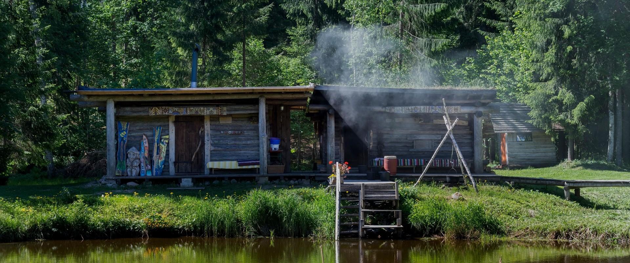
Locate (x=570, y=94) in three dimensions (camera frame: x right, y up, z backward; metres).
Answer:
(11.67, 1.70, -26.50)

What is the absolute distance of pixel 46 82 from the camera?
2444 centimetres

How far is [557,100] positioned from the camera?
2753 cm

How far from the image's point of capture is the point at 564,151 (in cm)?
3014

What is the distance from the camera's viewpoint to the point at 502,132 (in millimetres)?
28422

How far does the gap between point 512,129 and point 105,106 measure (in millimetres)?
19101

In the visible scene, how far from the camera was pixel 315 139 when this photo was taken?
29953 millimetres

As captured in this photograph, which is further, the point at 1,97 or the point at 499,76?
the point at 499,76

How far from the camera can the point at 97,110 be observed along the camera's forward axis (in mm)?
25984

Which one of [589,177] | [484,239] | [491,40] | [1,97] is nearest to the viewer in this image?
[484,239]

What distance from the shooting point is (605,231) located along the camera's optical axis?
44.7 ft

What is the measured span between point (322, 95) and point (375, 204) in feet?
17.3

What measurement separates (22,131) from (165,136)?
5190mm

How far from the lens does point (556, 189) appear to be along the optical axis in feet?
58.1

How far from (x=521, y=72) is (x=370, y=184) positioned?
19.1 metres

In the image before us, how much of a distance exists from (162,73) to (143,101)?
10103 millimetres

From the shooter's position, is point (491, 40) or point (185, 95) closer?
point (185, 95)

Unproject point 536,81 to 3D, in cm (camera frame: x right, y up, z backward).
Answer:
(1120, 253, -2933)

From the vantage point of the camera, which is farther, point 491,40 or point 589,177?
point 491,40

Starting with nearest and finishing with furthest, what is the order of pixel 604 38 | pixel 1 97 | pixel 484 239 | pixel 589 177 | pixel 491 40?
pixel 484 239, pixel 1 97, pixel 589 177, pixel 604 38, pixel 491 40

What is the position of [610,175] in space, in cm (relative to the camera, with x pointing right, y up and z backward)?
(1156, -173, -2272)

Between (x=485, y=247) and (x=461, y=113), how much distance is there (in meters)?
7.22

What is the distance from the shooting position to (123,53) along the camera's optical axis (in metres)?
31.0
